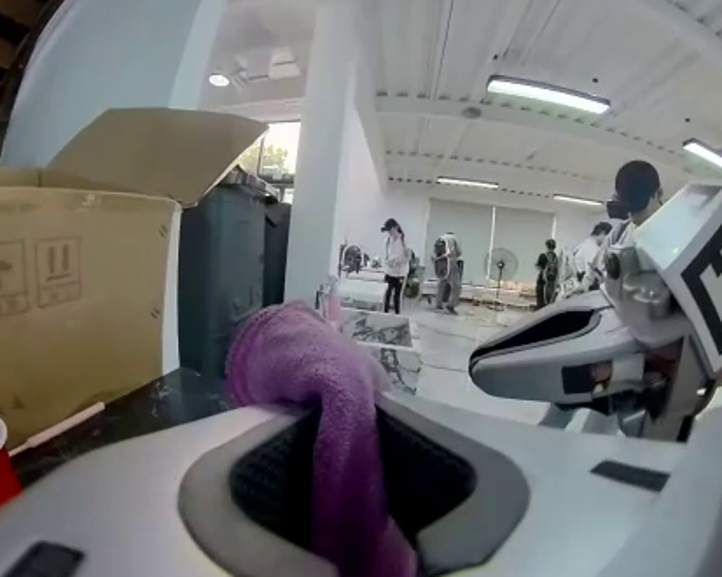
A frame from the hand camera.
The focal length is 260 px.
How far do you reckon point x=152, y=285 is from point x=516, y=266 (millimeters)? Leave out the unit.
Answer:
5193
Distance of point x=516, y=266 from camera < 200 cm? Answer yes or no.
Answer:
no
